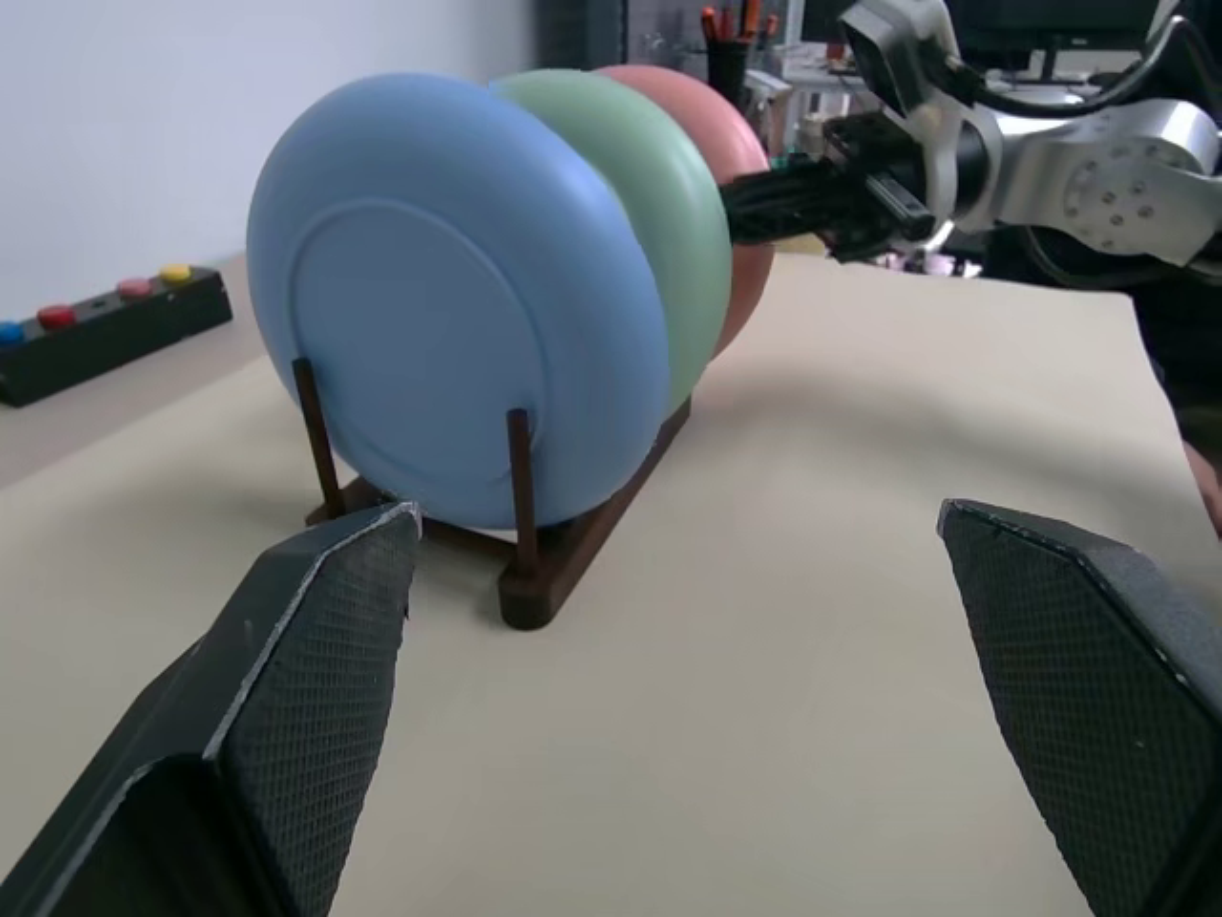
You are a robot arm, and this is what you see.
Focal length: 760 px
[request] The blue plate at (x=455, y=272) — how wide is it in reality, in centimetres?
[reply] approx. 17.1 centimetres
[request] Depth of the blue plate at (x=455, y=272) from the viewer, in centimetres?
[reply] approx. 25.1 centimetres
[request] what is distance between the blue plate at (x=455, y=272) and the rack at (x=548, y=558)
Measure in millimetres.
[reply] approx. 125 millimetres
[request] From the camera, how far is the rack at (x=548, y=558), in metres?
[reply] approx. 0.316 metres
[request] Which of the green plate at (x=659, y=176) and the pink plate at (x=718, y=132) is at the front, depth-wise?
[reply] the green plate
